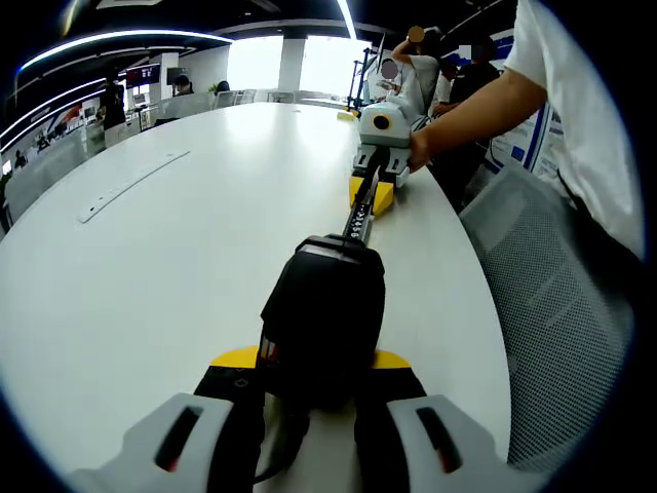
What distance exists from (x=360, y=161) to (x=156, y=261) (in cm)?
28.5

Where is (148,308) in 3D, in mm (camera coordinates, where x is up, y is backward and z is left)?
(-46, -131, 140)

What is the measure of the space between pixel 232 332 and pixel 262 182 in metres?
0.234

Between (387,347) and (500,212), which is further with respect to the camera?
(500,212)

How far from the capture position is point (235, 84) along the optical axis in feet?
13.233

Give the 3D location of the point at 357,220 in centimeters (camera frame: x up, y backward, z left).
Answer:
(3.5, -24.0, -4.1)

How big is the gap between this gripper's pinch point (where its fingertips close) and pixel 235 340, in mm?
64

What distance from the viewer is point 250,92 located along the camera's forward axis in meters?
3.780

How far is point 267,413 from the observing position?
0.326 ft

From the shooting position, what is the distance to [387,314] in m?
0.167

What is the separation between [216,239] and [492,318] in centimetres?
30.3

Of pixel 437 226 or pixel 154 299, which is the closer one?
pixel 154 299

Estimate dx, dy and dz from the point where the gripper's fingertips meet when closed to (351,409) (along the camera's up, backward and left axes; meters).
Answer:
(-0.040, 0.007, -0.016)

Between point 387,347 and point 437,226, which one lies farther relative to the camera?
point 437,226

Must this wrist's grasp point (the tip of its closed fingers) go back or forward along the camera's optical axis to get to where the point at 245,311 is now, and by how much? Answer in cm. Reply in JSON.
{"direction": "forward", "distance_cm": 3.5}

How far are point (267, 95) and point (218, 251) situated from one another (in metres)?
5.643

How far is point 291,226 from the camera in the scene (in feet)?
0.768

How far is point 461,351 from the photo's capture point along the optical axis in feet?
0.472

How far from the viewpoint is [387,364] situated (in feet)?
0.292

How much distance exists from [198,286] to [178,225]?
0.099m

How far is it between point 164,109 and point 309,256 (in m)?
2.050

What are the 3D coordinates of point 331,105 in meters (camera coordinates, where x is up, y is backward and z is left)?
(2.070, -2.570, -0.145)

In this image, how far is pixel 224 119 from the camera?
0.732 metres

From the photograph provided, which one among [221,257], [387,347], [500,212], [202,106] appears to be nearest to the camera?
[387,347]

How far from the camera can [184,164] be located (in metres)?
0.340

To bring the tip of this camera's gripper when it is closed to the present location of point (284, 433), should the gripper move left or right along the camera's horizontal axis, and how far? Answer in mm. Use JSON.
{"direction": "left", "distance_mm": 24}

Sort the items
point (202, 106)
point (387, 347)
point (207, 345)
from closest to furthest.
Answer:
1. point (207, 345)
2. point (387, 347)
3. point (202, 106)
